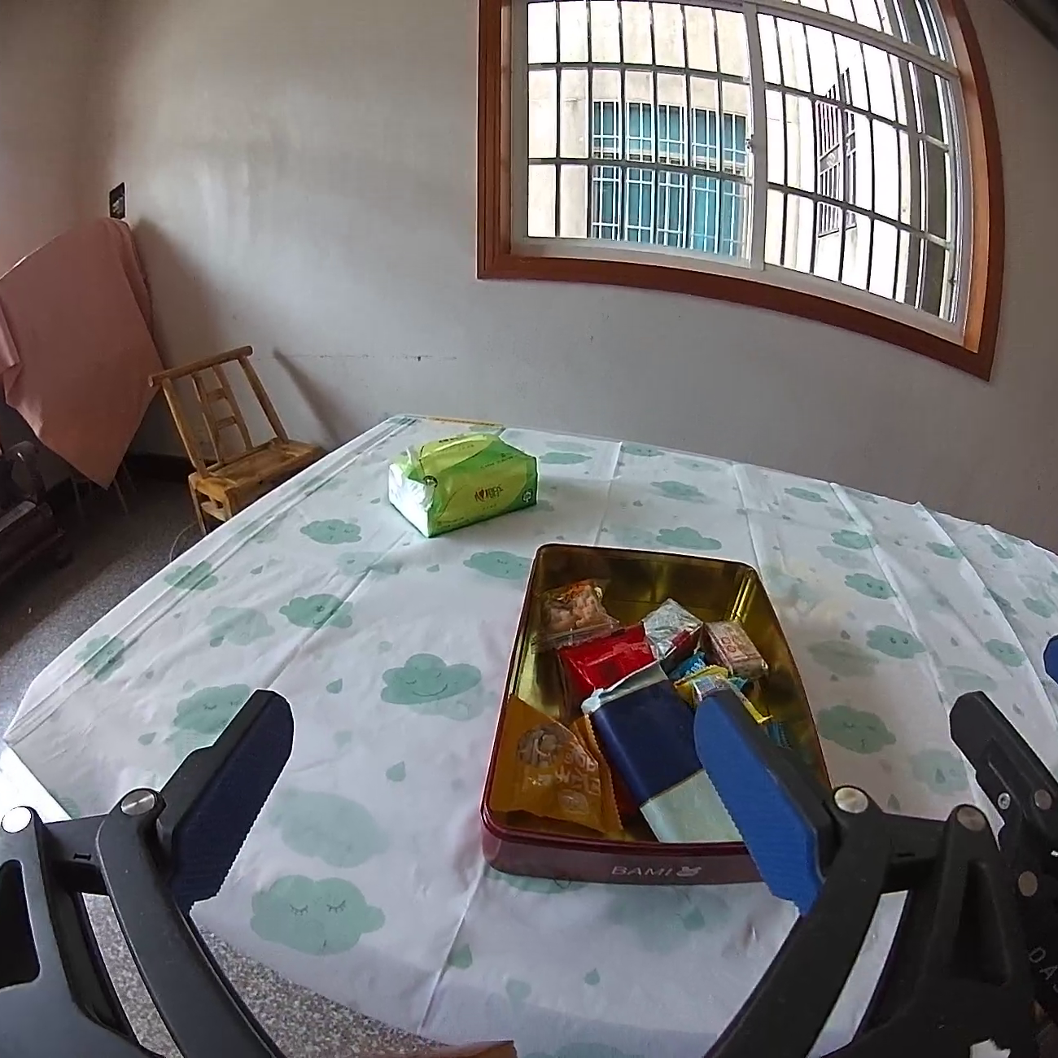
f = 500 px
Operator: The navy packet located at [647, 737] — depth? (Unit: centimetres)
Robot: about 24.3 cm
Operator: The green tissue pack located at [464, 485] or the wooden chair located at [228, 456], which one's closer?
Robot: the green tissue pack
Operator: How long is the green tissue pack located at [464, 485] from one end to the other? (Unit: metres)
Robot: about 0.158 m
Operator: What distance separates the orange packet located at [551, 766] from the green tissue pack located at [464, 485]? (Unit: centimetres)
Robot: about 30.6 cm
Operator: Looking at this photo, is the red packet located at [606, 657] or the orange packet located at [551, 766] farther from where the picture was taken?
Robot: the red packet
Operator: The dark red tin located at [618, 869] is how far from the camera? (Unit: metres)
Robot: about 0.193 m
